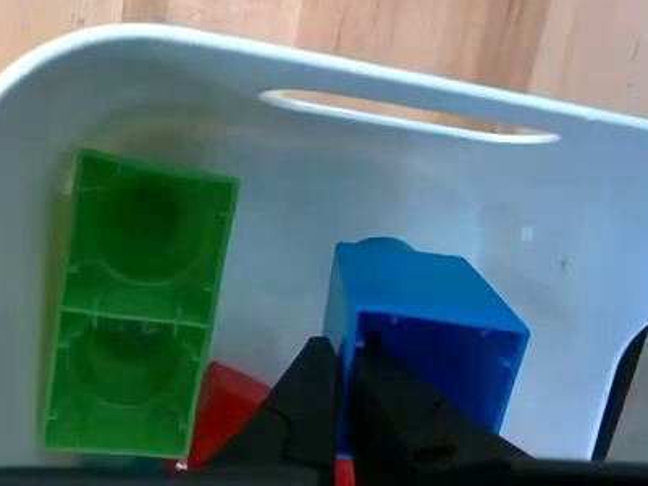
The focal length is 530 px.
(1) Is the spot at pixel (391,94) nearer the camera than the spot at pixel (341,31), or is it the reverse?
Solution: The spot at pixel (391,94)
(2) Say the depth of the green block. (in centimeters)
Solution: 10.1 cm
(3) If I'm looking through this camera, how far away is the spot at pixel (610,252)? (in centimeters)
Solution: 13.1 cm
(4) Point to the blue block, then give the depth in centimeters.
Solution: (427,333), 10.3 cm
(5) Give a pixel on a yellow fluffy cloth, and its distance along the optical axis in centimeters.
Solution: Yellow fluffy cloth not found
